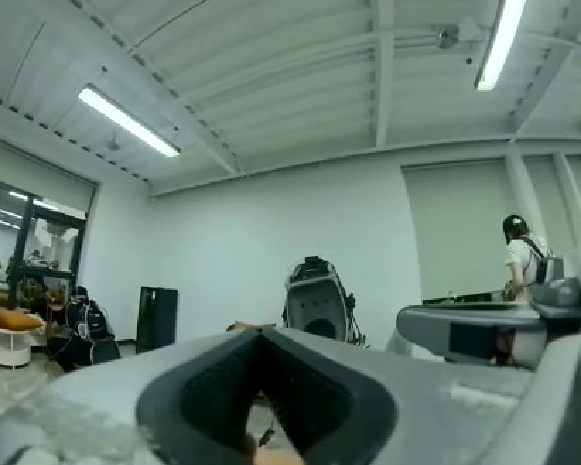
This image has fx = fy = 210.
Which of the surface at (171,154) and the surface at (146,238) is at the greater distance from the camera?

Looks like the surface at (146,238).

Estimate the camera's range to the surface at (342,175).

Maybe 2.49 meters.

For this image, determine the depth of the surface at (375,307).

It's 2.11 meters away.

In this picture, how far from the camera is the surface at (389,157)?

About 2.38 meters from the camera.

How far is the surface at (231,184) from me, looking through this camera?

2.91 meters or so.

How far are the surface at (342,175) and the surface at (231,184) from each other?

Roughly 1.52 meters.

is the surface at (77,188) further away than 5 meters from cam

No

